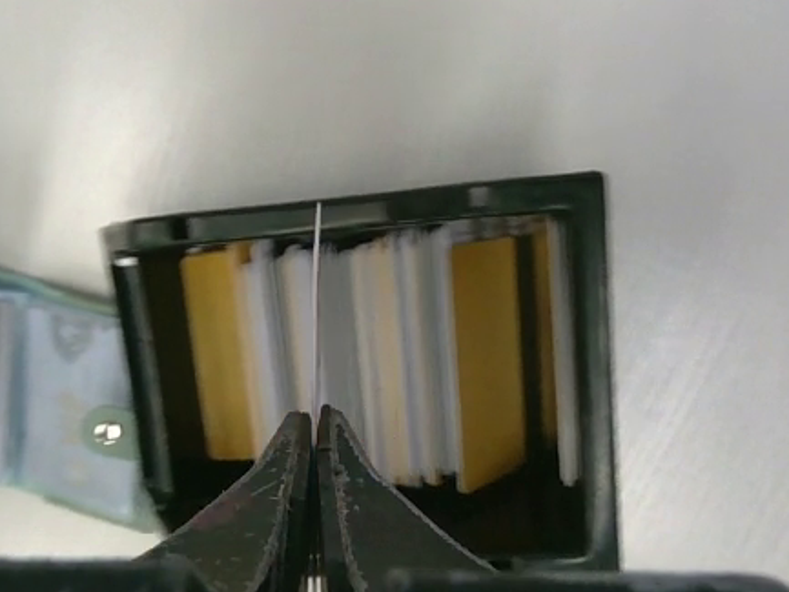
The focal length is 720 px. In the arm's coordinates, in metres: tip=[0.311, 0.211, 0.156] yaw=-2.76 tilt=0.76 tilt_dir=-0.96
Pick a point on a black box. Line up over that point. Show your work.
Black box: pixel (582, 359)
Spot straight below the gripper: (382, 347)
Offset right in the picture ≈ 0.063 m
Offset up in the picture ≈ 0.002 m
Picture right, in the arm's axes = (cos(yaw), sin(yaw)) = (cos(-2.76), sin(-2.76)) = (-0.928, -0.372)
Picture up, in the arm's axes = (-sin(yaw), cos(yaw)) = (0.372, -0.928)
Move = offset right * picture right + offset up * picture up = 0.063 * (-0.928, -0.372) + 0.002 * (0.372, -0.928) = (-0.058, -0.025) m
Goal = tip + move = (0.311, 0.211) + (-0.058, -0.025) = (0.253, 0.186) m
Length of the move = sqrt((-0.058)^2 + (-0.025)^2) = 0.063 m
Lined up before moving (within 0.02 m)? 0.063 >= 0.02, so no
